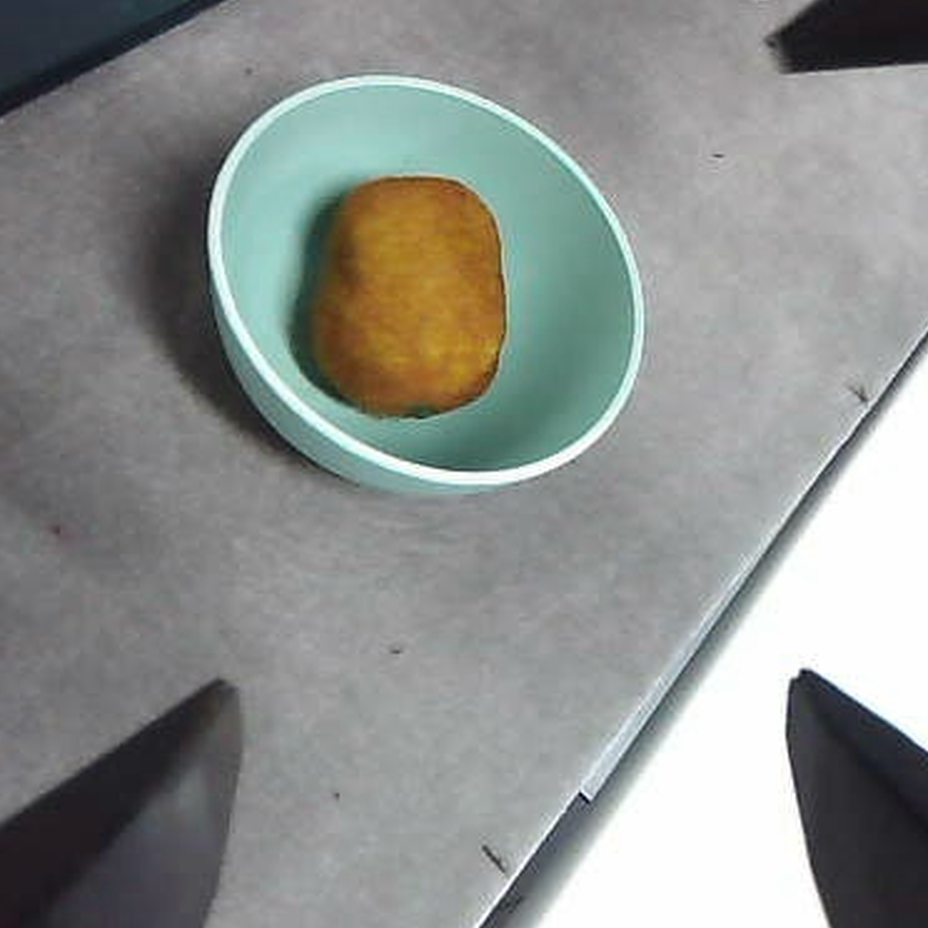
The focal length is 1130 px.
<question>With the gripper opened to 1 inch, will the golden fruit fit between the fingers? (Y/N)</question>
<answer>N</answer>
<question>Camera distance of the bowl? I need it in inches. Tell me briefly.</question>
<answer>12.0 inches, roughly.</answer>
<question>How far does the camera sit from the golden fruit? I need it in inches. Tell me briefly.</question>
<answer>I'd say 12.0 inches.</answer>
